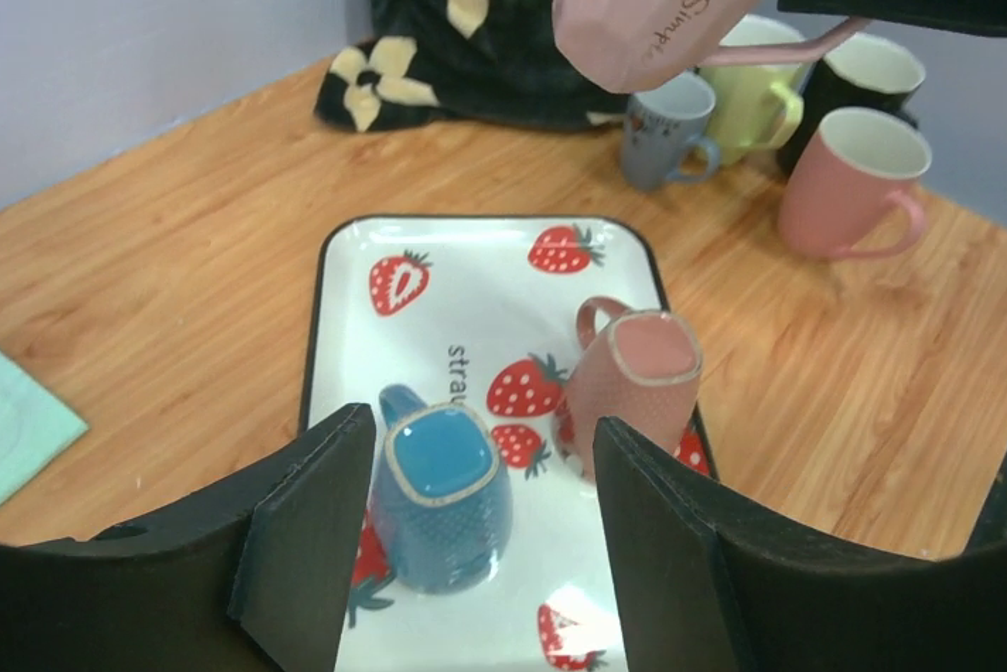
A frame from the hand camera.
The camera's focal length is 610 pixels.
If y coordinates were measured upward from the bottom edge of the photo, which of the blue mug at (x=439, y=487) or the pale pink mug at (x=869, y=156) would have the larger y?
the pale pink mug
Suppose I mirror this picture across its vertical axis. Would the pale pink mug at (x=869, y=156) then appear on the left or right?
left
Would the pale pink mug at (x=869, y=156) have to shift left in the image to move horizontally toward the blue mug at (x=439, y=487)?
yes
